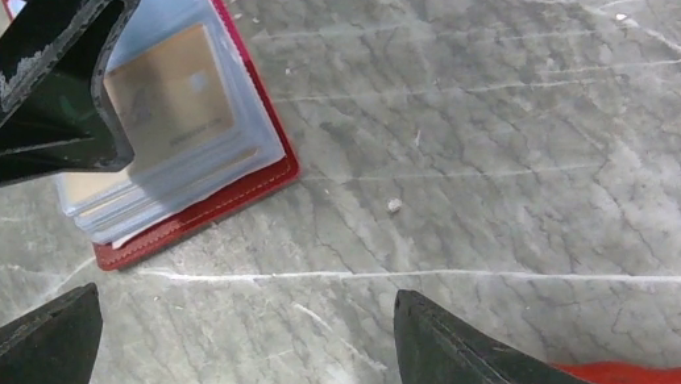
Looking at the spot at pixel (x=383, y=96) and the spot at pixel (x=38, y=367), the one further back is the spot at pixel (x=383, y=96).
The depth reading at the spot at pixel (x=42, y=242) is 26.7 cm.
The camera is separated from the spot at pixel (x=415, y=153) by 24.2 cm.
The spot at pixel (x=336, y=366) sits 23.7 cm from the camera.
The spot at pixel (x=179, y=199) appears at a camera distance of 24.2 cm.
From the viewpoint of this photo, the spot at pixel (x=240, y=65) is 25.1 cm away.
